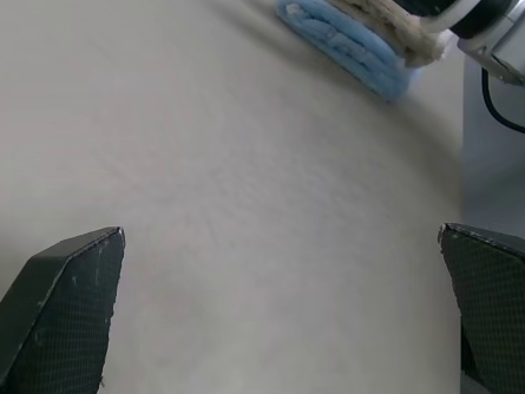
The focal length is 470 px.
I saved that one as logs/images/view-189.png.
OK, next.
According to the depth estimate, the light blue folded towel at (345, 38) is 44 cm from the camera.
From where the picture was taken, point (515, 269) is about 8 cm away.
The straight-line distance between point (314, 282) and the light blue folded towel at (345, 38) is 27 cm.
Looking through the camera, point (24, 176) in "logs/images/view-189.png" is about 21 cm away.
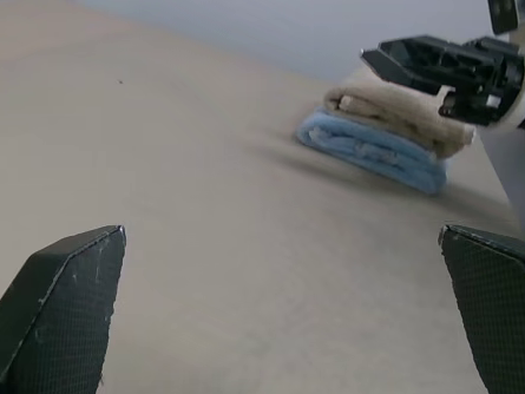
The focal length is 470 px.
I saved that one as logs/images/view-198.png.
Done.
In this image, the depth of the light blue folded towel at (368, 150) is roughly 46 cm.
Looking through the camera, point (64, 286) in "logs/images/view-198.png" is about 7 cm away.
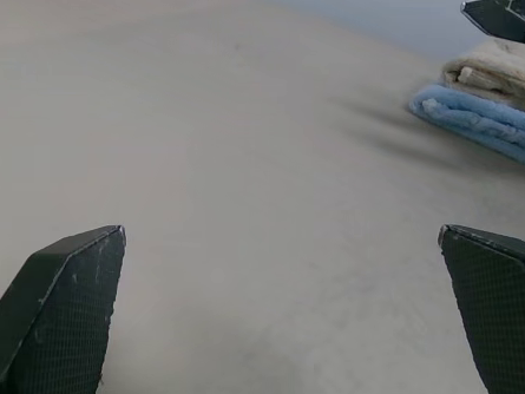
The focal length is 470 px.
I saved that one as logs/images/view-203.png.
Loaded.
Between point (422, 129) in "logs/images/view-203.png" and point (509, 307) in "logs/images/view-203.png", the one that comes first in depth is point (509, 307) in "logs/images/view-203.png".
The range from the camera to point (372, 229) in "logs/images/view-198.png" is 36 cm.
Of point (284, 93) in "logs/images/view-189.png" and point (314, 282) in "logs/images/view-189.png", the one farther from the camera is point (284, 93) in "logs/images/view-189.png".
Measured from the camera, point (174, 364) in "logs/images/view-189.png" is 18 cm away.
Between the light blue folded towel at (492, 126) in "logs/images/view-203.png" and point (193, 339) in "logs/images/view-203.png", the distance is 37 cm.
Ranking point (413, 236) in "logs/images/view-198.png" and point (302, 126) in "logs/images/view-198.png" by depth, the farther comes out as point (302, 126) in "logs/images/view-198.png".
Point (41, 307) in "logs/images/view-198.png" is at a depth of 6 cm.
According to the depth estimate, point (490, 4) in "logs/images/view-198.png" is 37 cm from the camera.
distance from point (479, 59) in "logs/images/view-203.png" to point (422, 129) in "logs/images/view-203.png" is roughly 8 cm
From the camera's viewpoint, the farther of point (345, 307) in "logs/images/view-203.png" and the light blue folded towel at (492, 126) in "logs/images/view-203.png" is the light blue folded towel at (492, 126) in "logs/images/view-203.png".
